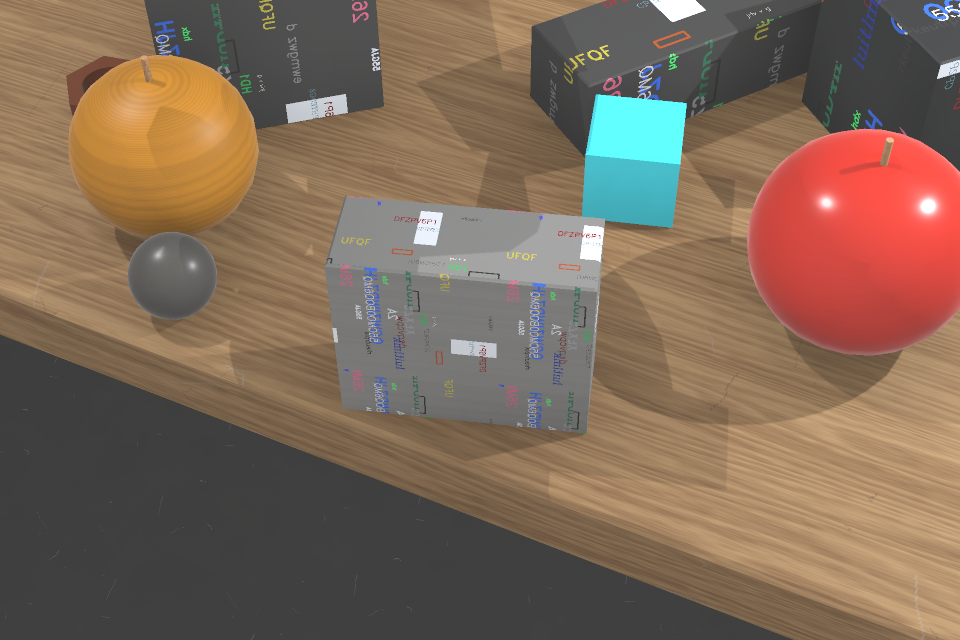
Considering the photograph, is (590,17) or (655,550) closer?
(655,550)

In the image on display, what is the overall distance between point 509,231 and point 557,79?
142mm

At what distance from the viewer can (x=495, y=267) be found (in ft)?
1.455

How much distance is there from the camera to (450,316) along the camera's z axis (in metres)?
0.455

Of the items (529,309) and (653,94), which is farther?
(653,94)

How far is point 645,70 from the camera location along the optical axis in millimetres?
564

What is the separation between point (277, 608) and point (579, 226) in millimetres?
821

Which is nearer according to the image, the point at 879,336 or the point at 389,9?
the point at 879,336

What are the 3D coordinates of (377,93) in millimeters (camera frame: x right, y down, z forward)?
(-42, -93, 598)

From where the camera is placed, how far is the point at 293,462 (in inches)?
51.34

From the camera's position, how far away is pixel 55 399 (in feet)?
4.445

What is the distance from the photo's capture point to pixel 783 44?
1.953 ft

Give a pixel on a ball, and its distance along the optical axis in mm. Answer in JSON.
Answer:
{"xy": [172, 275], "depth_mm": 504}

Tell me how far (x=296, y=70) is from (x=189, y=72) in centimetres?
6.4

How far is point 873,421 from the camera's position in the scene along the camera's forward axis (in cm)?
49.3

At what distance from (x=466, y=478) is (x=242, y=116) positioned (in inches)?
6.19

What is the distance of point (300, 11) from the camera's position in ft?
1.833

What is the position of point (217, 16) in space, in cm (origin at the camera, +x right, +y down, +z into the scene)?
(-9.9, -11.5, 55.1)
